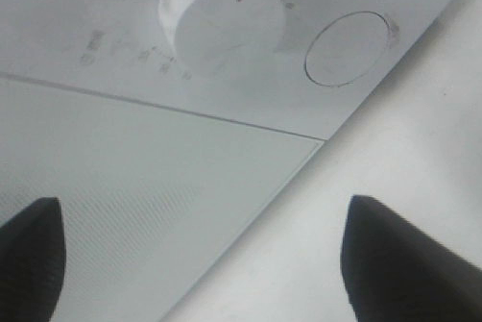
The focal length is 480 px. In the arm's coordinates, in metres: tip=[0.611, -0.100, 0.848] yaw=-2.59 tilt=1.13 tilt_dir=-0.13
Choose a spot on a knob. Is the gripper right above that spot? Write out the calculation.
Knob: at (214, 14)
Spot straight below the gripper: (466, 231)
Error right in the picture ≈ -0.001 m
Error up in the picture ≈ 0.061 m
Picture right, in the arm's axes = (cos(yaw), sin(yaw)) = (cos(-2.59), sin(-2.59)) = (-0.852, -0.524)
Picture up, in the arm's axes = (-sin(yaw), cos(yaw)) = (0.524, -0.852)
Move = error right × picture right + error up × picture up = -0.001 × (-0.852, -0.524) + 0.061 × (0.524, -0.852) = (0.033, -0.051) m
New position = tip + move = (0.611, -0.100) + (0.033, -0.051) = (0.644, -0.151) m
Length of the move = √(0.033² + (-0.051)²) = 0.061 m
Lined up (within 0.02 m)? 0.061 ≥ 0.02, so no
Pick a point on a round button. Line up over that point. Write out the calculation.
Round button: at (346, 50)
Spot straight below the gripper: (466, 231)
Error right in the picture ≈ -0.012 m
Error up in the picture ≈ 0.068 m
Picture right, in the arm's axes = (cos(yaw), sin(yaw)) = (cos(-2.59), sin(-2.59)) = (-0.852, -0.524)
Picture up, in the arm's axes = (-sin(yaw), cos(yaw)) = (0.524, -0.852)
Move = error right × picture right + error up × picture up = -0.012 × (-0.852, -0.524) + 0.068 × (0.524, -0.852) = (0.046, -0.052) m
New position = tip + move = (0.611, -0.100) + (0.046, -0.052) = (0.657, -0.152) m
Length of the move = √(0.046² + (-0.052)²) = 0.069 m
Lined up to begin with (within 0.02 m)? 0.069 ≥ 0.02, so no
